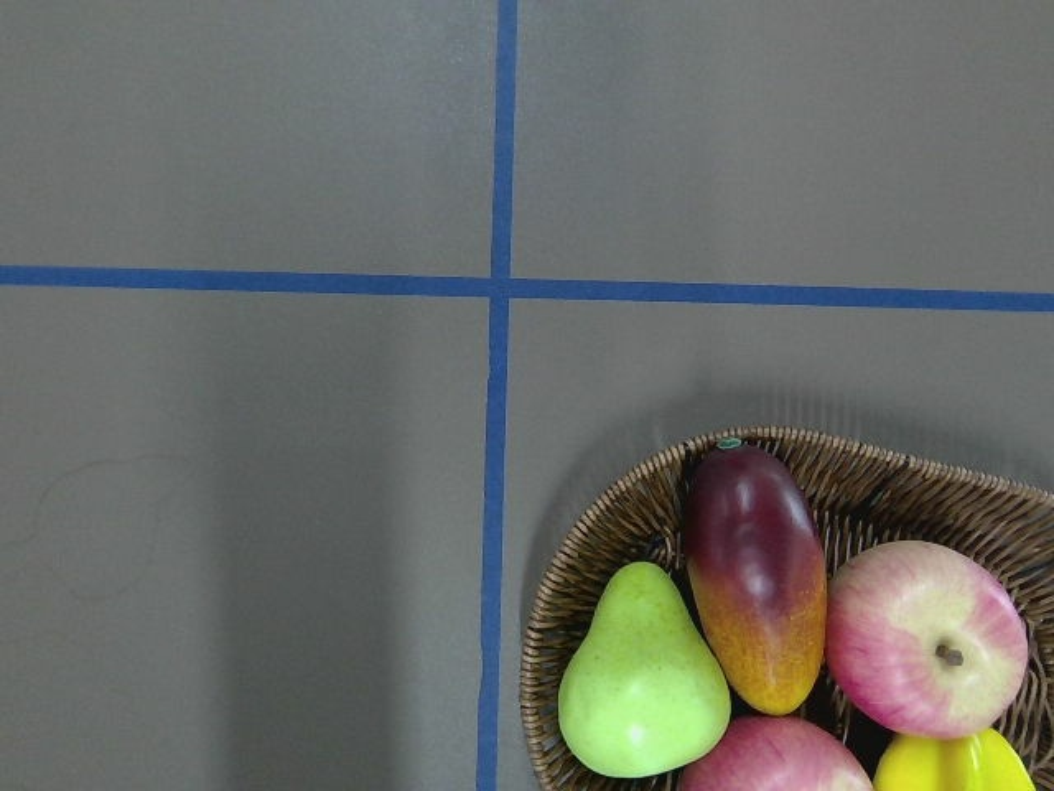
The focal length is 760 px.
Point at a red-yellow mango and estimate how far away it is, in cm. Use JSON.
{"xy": [755, 577], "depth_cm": 31.6}
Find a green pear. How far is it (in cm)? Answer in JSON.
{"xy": [643, 684], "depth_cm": 31.9}
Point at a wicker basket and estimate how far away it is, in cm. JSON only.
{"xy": [603, 542], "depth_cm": 36.4}
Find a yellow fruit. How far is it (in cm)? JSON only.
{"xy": [962, 765], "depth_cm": 31.6}
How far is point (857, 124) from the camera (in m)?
0.40
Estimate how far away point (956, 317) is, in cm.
39.9
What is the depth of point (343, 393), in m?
0.39
